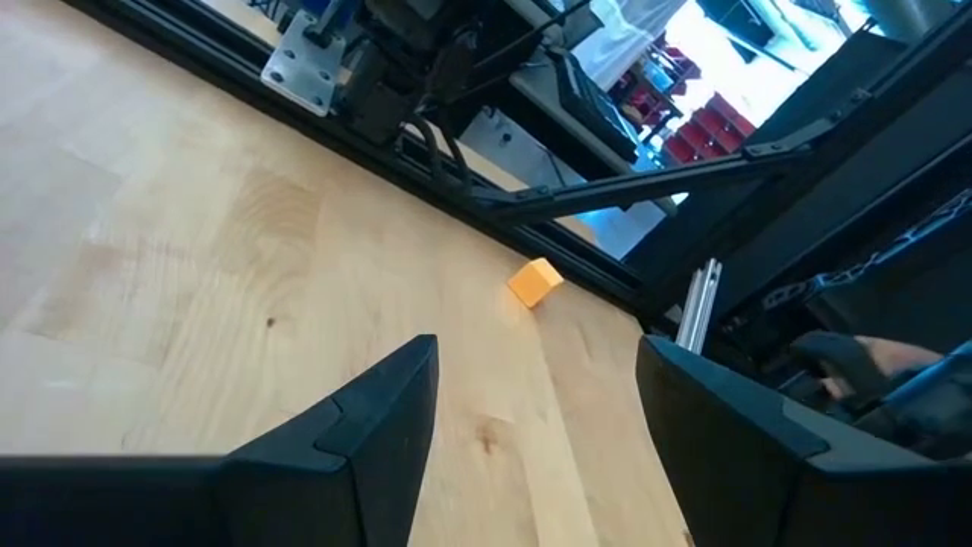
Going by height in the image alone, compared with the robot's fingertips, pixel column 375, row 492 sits lower.
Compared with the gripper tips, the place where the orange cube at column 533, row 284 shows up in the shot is higher.
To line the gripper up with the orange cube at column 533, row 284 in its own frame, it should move 2.5 centimeters right and 8.9 centimeters down.
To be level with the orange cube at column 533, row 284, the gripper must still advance 28.5 centimeters.
